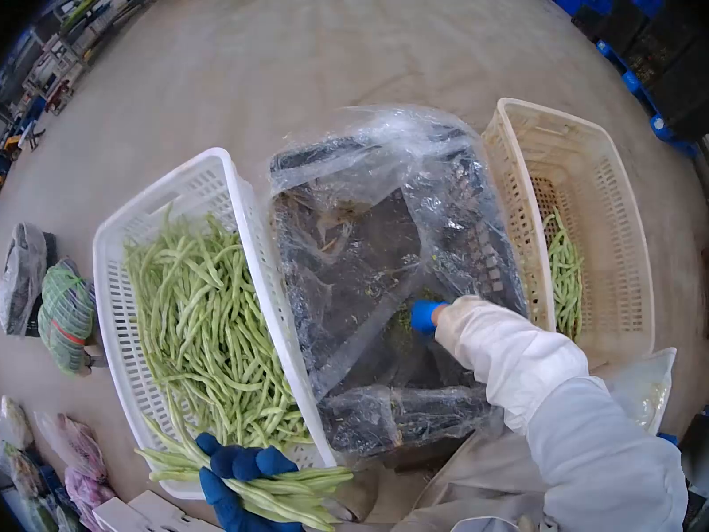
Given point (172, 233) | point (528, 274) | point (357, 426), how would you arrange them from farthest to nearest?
point (172, 233)
point (528, 274)
point (357, 426)

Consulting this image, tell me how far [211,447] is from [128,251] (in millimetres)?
542

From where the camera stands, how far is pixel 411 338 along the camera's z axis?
25.06 inches

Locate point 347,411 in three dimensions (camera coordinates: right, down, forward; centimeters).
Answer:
(-1.2, 21.8, 37.0)

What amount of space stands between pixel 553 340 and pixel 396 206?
1.344ft

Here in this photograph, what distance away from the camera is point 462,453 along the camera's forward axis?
0.422 m

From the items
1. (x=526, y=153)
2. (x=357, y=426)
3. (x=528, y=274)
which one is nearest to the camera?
(x=357, y=426)

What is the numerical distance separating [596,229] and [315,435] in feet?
2.932

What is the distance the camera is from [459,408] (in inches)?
13.97

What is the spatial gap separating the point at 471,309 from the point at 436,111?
0.364 meters

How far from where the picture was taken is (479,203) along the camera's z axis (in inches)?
16.62

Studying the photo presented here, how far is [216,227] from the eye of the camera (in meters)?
0.617

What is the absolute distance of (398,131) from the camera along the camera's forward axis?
1.375 ft

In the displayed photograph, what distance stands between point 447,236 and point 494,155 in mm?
238

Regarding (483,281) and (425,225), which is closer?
(483,281)

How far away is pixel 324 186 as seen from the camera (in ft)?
1.491

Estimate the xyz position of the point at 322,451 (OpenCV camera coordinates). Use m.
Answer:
(-0.048, 0.265, 0.327)

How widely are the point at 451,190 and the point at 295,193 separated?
271mm

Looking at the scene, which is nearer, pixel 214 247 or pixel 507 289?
pixel 507 289

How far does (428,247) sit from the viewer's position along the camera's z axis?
1.724 feet

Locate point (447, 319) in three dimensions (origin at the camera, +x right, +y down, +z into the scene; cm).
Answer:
(13.7, 7.8, 38.0)

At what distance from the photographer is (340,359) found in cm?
40.1

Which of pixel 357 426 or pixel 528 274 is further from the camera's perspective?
pixel 528 274
